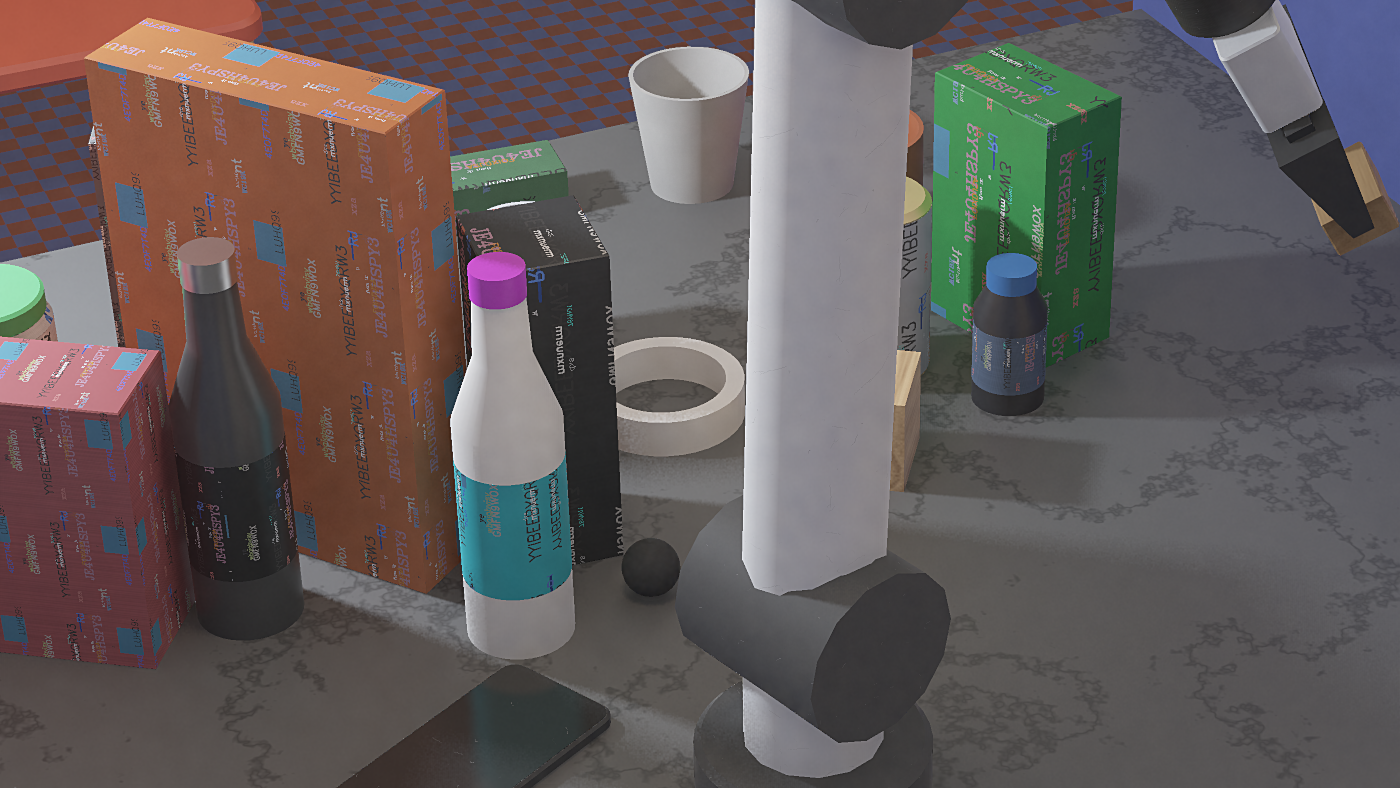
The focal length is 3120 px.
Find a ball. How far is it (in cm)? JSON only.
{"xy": [650, 567], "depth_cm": 173.4}
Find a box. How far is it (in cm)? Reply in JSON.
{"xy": [1026, 189], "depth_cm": 188.9}
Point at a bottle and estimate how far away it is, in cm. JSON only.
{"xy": [510, 476], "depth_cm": 164.4}
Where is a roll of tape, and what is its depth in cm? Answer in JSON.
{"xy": [684, 423], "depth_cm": 186.5}
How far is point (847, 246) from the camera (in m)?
1.41
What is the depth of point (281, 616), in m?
1.73
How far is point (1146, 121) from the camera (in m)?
2.22
